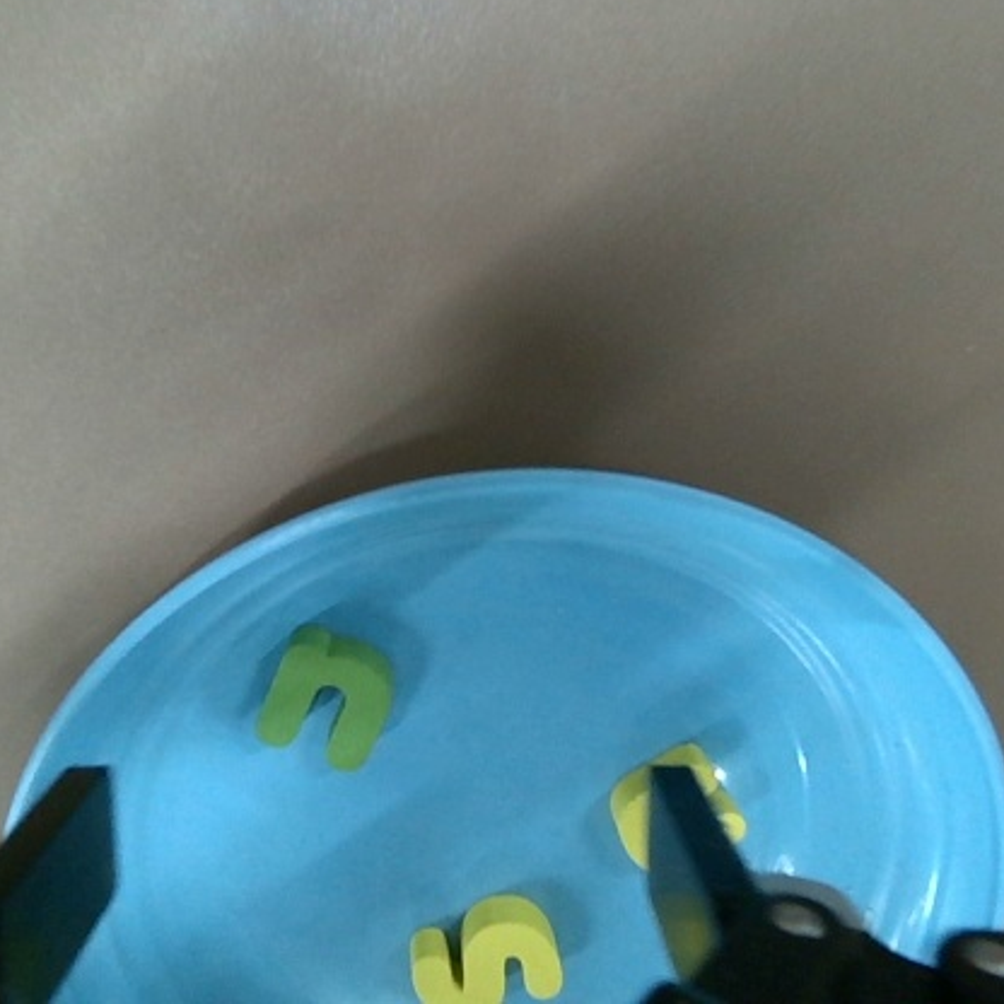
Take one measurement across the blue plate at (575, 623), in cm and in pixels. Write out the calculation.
Actual span ~ 17.2 cm
Opposite edges: (44, 737), (993, 737)
Span in the image = 993 - 44 = 949 px
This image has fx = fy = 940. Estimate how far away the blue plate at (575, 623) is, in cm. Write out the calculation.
Depth = focal length * actual span / span in the image = 940 * 17.2 / 949 = 17.0 cm
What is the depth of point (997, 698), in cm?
20.0
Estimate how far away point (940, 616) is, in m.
0.193
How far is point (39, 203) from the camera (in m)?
0.160
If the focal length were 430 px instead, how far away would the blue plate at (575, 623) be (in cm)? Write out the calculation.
Depth = focal length * actual span / span in the image = 430 * 17.2 / 949 = 7.8 cm
